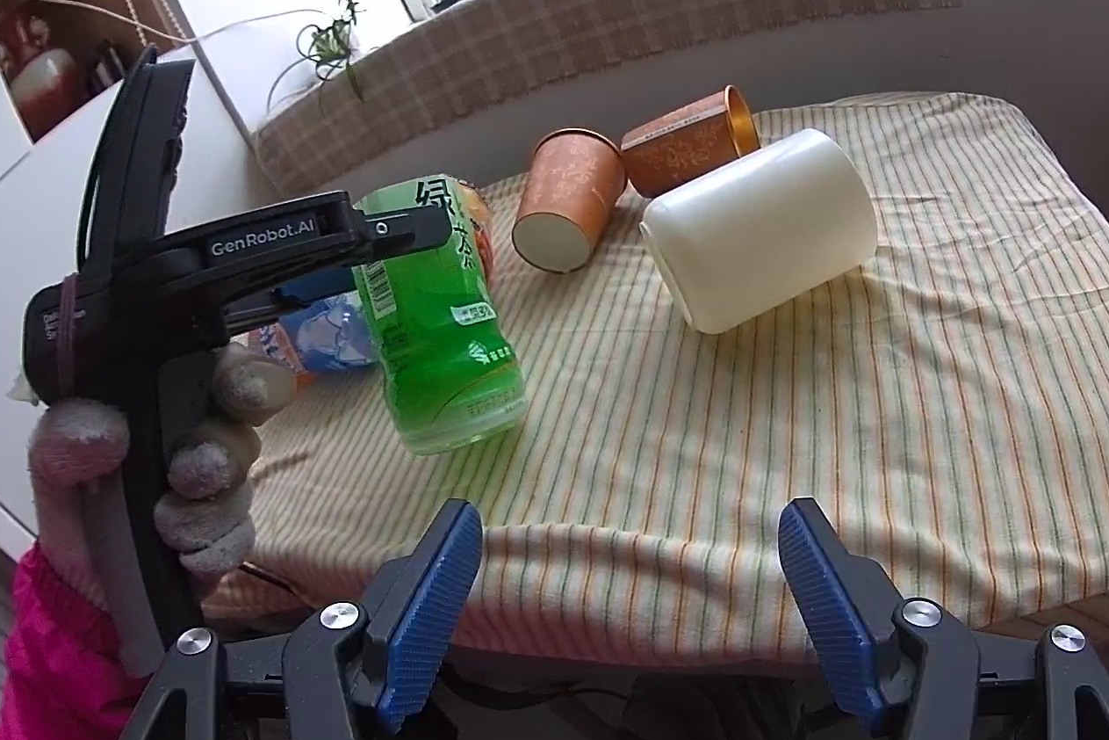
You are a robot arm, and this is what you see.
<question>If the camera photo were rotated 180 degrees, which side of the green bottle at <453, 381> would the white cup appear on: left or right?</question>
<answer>Left.</answer>
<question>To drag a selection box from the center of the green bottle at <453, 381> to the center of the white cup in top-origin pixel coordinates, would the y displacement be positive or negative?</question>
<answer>Negative.</answer>
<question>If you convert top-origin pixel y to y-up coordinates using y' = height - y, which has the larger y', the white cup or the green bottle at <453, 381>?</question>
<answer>The white cup.</answer>
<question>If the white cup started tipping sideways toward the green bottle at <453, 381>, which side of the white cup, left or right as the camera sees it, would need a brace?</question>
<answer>Left.</answer>
